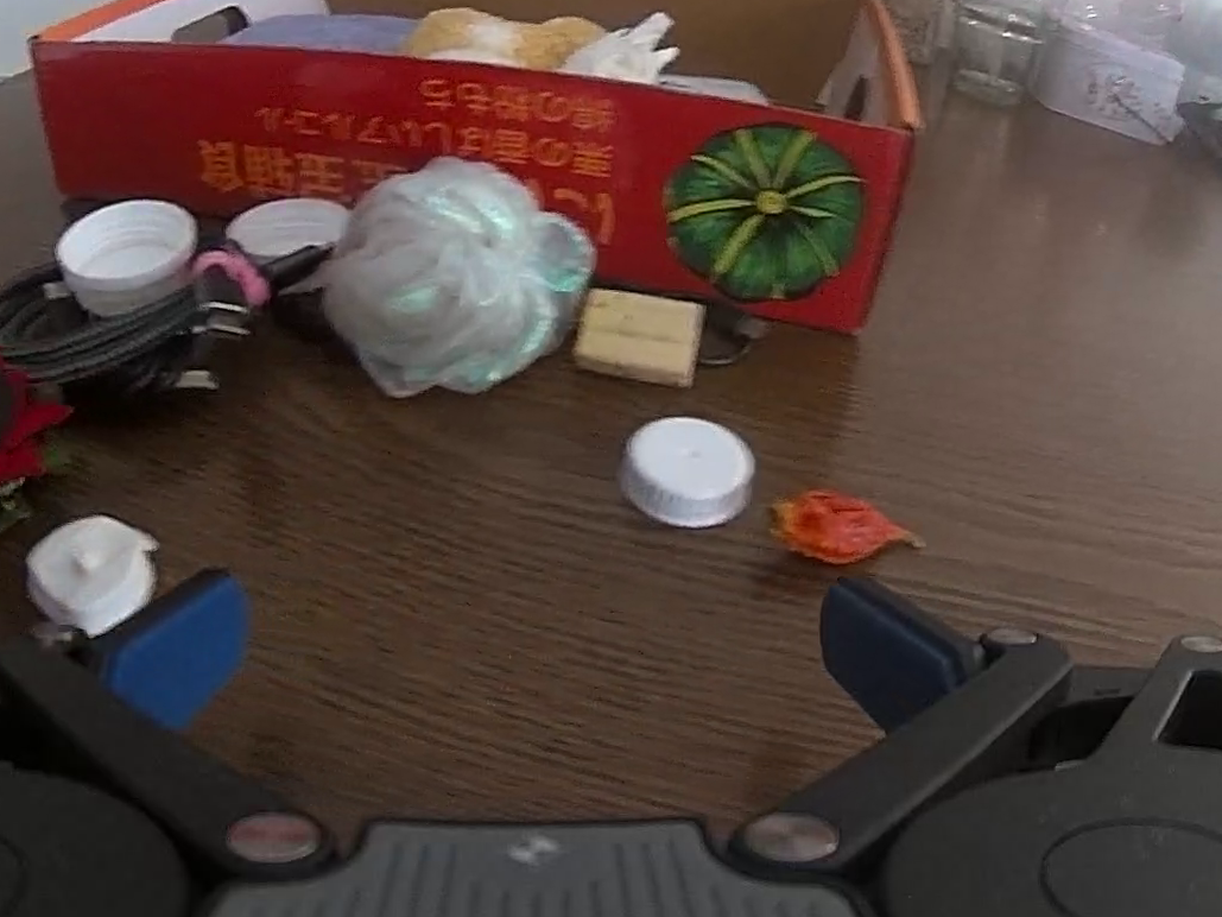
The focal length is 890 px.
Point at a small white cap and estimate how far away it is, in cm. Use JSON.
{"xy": [688, 468], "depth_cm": 20.7}
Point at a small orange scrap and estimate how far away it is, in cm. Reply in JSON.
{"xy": [833, 527], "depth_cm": 18.8}
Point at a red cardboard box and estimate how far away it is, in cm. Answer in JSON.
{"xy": [754, 206], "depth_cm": 25.5}
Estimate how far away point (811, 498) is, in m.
0.192
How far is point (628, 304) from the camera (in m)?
0.246
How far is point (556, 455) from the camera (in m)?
0.225
